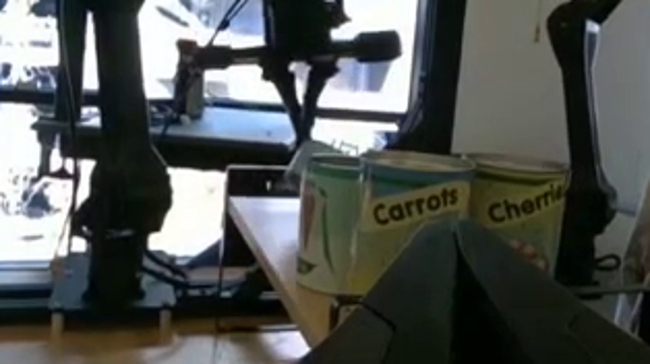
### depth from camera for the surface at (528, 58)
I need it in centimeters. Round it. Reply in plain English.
The distance between the lens and the surface at (528, 58) is 259 cm.

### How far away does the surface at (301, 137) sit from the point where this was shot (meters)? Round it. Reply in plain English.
The camera sees the surface at (301, 137) at a depth of 0.62 m.

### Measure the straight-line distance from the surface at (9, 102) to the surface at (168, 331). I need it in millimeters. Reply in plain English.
In the real scene, the surface at (9, 102) and the surface at (168, 331) are separated by 2232 mm, point to point.

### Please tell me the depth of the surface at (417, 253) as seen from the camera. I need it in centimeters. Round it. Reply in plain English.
The surface at (417, 253) is at a depth of 9 cm.

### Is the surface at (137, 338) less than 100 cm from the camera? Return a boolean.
true

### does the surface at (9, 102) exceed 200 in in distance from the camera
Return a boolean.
false

